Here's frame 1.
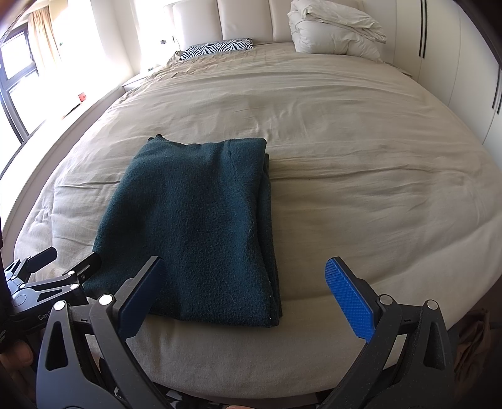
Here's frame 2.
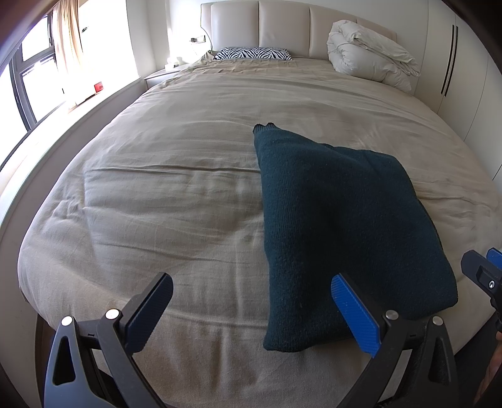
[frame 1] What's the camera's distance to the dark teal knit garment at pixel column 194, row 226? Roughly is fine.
19cm
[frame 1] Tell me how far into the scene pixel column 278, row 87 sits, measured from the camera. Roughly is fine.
51cm
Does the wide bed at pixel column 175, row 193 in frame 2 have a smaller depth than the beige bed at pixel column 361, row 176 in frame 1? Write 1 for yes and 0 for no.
1
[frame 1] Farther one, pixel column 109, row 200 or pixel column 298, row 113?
Pixel column 298, row 113
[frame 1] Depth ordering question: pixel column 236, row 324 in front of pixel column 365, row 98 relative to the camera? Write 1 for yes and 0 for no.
1
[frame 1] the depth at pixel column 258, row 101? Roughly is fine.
45cm
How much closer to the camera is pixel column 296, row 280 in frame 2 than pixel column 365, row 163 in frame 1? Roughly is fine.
16cm
